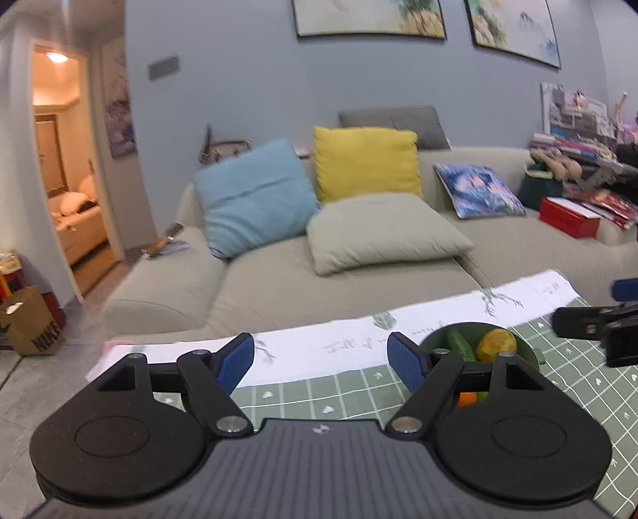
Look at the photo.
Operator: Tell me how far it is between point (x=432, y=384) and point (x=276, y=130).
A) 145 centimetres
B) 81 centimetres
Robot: A) 145 centimetres
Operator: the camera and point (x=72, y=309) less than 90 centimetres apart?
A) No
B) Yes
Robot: A) No
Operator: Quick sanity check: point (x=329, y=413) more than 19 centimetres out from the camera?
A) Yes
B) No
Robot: A) Yes
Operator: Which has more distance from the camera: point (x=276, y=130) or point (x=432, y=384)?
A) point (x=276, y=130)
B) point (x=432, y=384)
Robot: A) point (x=276, y=130)
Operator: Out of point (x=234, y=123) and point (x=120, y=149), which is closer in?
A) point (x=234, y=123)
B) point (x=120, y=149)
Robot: A) point (x=234, y=123)
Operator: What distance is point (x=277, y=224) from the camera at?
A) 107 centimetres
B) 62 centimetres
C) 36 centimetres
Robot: A) 107 centimetres
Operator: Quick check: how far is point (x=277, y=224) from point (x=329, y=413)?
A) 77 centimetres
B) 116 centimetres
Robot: A) 77 centimetres
